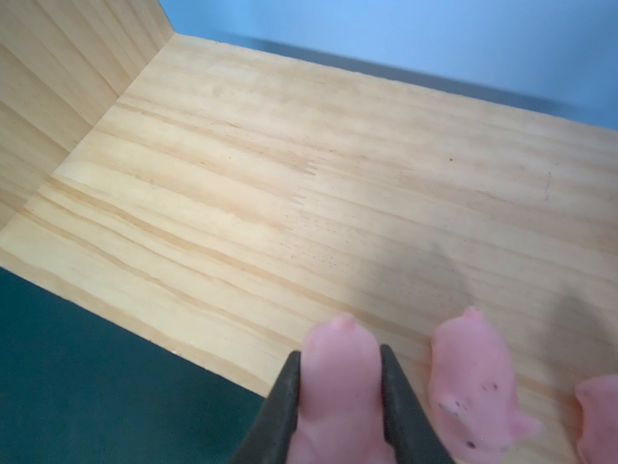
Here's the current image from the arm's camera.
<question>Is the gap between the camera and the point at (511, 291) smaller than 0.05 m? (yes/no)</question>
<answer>No.</answer>
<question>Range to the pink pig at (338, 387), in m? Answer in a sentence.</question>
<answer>The camera depth at the pink pig at (338, 387) is 0.084 m.</answer>
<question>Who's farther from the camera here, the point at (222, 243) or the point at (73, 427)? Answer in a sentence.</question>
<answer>Measured from the camera, the farther of the point at (222, 243) and the point at (73, 427) is the point at (73, 427).</answer>
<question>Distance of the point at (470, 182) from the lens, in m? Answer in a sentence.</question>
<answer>The depth of the point at (470, 182) is 0.145 m.</answer>
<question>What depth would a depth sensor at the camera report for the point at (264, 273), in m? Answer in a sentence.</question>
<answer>The point at (264, 273) sits 0.143 m from the camera.</answer>
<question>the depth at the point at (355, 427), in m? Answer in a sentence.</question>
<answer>The z-distance from the camera to the point at (355, 427) is 0.082 m.</answer>
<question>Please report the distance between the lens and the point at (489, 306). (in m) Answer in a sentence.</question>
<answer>The estimated depth of the point at (489, 306) from the camera is 0.122 m.</answer>
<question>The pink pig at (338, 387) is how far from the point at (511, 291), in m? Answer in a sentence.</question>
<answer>From the point at (511, 291) to the pink pig at (338, 387) it is 0.100 m.</answer>
